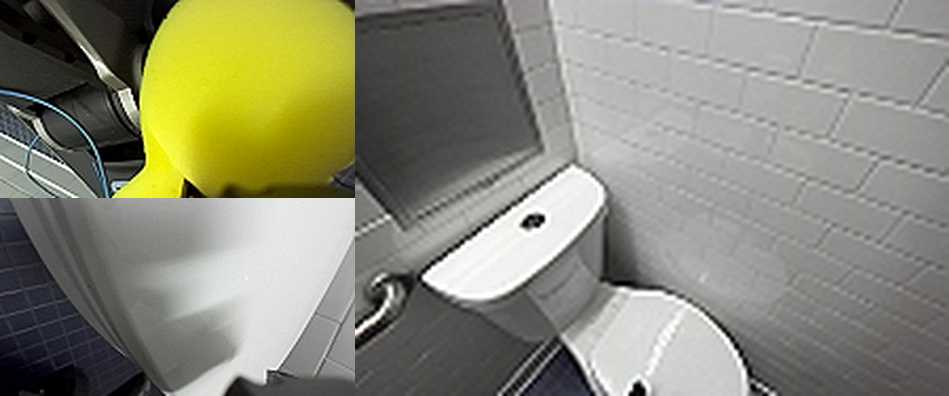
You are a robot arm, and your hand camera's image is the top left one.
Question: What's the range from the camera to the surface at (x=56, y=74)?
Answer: About 163 millimetres

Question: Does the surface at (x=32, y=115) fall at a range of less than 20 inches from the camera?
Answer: Yep

